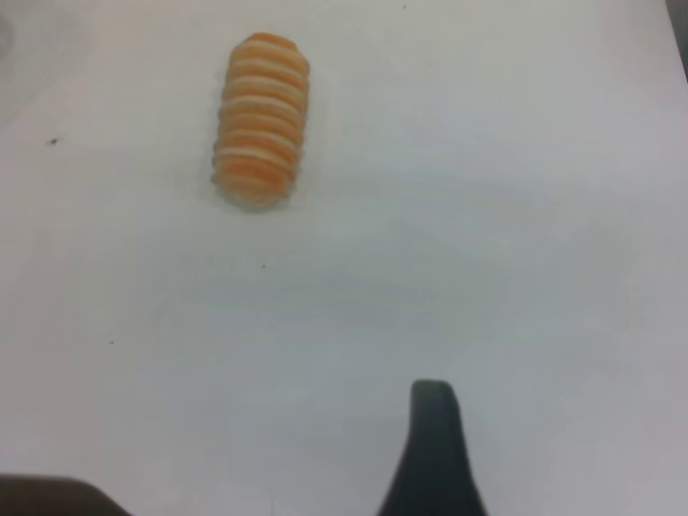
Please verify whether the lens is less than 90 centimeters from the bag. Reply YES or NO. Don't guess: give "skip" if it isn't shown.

skip

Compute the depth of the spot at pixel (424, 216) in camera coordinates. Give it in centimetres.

48.6 centimeters.

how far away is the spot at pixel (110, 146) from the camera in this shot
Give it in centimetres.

49.7 centimeters.

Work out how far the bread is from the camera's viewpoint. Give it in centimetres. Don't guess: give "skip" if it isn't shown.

46.3 centimeters.

